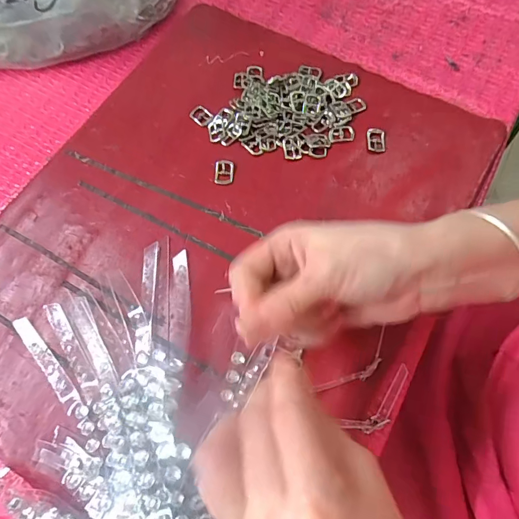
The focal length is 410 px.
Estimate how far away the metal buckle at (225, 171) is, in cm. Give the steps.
Opposite edges: (224, 159), (224, 185)
Physical size ~ 2.1 cm
Size in pixels = 185 - 159 = 26 px
Distance = focal length * physical size / size in pixels = 410 * 2.1 / 26 = 33.1 cm
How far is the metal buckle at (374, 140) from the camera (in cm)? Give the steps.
Opposite edges: (376, 128), (376, 153)
Physical size ~ 2.0 cm
Size in pixels = 153 - 128 = 25 px
Distance = focal length * physical size / size in pixels = 410 * 2.0 / 25 = 32.8 cm
